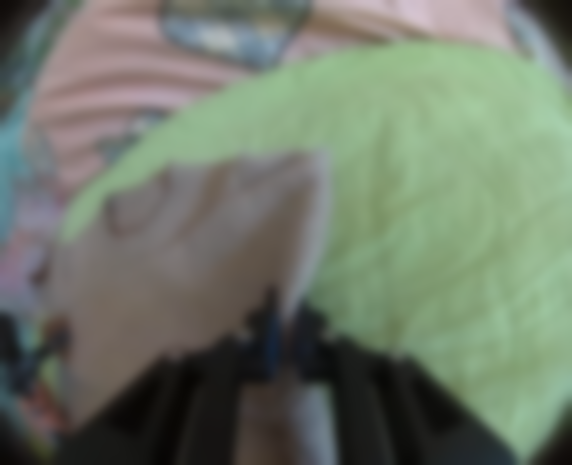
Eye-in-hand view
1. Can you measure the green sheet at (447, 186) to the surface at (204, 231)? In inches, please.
7.3 in
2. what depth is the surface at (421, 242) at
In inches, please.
4.4 in
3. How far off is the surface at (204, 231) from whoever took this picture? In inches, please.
6.6 in
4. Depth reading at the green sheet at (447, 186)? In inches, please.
4.6 in
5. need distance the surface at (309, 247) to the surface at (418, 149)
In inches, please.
4.7 in
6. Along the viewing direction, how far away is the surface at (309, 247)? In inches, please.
4.5 in
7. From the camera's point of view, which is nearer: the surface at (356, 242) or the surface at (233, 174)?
The surface at (356, 242)
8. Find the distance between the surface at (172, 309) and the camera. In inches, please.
5.9 in
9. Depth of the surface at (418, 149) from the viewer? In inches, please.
5.5 in
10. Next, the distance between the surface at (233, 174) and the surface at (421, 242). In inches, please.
5.8 in
